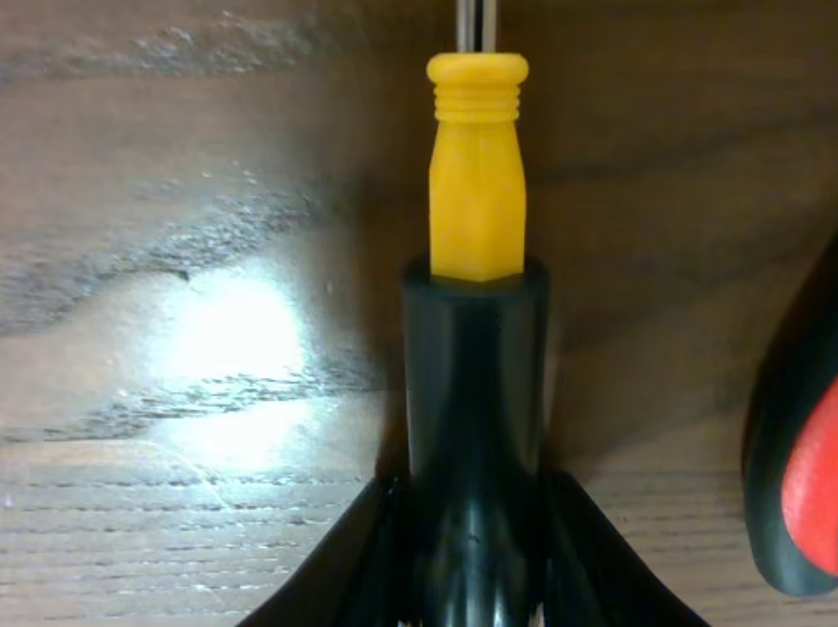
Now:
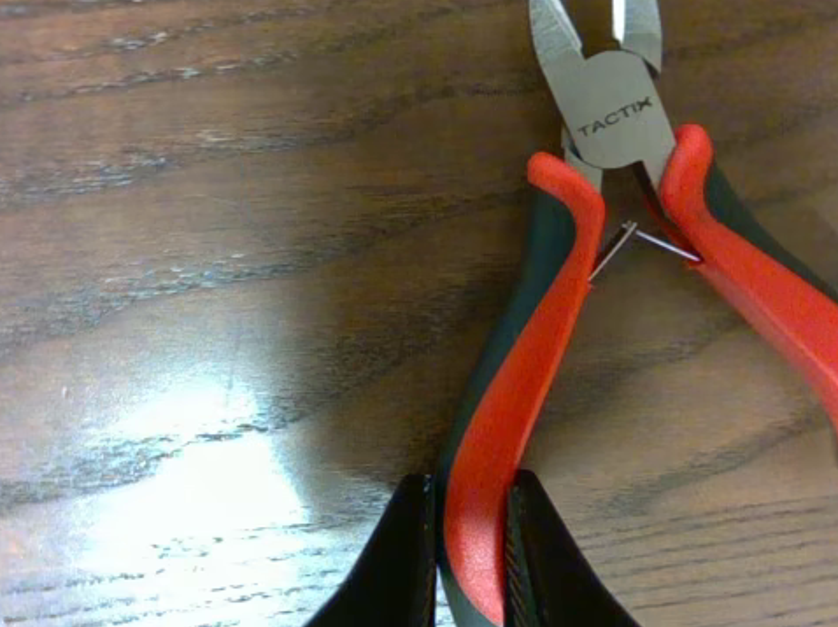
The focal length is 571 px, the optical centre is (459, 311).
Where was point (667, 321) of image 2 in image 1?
out of view
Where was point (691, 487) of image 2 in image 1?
out of view
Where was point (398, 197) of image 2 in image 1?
[765, 90]
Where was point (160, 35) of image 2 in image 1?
out of view
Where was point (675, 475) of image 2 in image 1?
out of view
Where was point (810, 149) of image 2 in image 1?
out of view
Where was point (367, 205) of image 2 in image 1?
[724, 98]
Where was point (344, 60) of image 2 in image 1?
out of view
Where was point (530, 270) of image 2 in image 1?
out of view
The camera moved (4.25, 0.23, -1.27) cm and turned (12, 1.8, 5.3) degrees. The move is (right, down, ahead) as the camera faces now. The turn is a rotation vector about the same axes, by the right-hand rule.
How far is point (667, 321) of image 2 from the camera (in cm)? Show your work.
Same point in image 1: out of view, so can't triangulate
Estimated depth ~ 9.5 cm
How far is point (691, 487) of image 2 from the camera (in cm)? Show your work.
Same point in image 1: out of view, so can't triangulate
Estimated depth ~ 10.3 cm
